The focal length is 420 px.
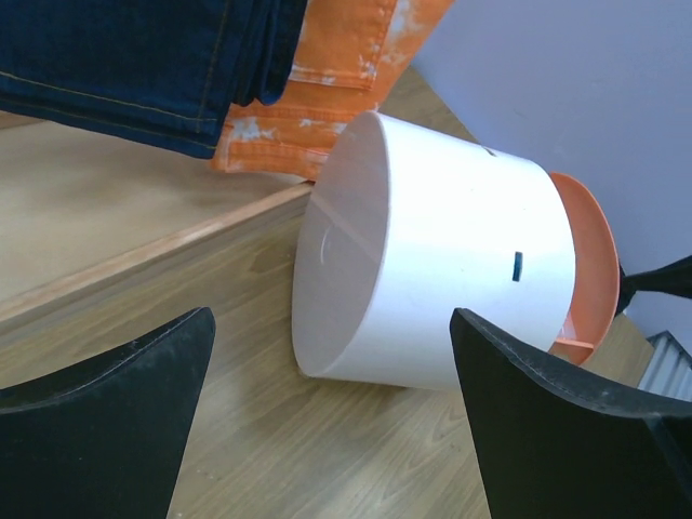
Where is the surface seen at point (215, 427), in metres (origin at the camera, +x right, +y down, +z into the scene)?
(-0.126, 0.154, 0.397)

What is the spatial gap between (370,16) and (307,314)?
27.2 centimetres

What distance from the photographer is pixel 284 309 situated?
1.590ft

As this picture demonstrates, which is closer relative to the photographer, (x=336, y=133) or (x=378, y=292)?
(x=378, y=292)

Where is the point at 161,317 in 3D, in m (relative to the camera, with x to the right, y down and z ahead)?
(-0.188, 0.053, 0.423)

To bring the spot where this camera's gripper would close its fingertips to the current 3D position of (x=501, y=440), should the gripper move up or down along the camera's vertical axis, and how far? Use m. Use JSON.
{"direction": "down", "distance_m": 0.024}

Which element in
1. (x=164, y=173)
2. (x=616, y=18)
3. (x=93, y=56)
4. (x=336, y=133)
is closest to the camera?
(x=93, y=56)

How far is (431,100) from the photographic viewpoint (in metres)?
0.827

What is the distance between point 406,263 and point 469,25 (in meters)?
0.707

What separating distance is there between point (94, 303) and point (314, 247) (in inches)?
8.43

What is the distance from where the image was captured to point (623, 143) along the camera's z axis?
0.700 metres

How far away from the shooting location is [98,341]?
0.390 metres

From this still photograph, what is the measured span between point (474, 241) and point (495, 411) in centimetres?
20.6

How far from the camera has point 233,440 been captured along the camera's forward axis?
398 millimetres

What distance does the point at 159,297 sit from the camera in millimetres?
431

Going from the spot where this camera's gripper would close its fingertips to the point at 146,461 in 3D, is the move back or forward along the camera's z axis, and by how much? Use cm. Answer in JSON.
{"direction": "back", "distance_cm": 4.8}

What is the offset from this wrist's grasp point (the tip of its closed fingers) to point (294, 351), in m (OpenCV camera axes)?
(-0.053, 0.077, 0.316)

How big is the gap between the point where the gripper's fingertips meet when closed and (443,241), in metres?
0.161

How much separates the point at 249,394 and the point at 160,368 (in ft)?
1.104

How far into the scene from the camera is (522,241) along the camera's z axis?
0.316m

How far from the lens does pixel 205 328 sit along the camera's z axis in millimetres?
143

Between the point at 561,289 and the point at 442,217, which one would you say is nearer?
the point at 442,217

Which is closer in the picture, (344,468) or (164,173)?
(344,468)

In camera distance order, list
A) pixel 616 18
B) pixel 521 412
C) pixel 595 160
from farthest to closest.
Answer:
pixel 595 160 → pixel 616 18 → pixel 521 412

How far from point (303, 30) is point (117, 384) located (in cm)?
35.4

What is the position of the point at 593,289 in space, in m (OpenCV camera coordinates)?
(0.216, 0.022, 0.372)

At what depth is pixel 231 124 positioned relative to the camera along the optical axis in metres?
0.421
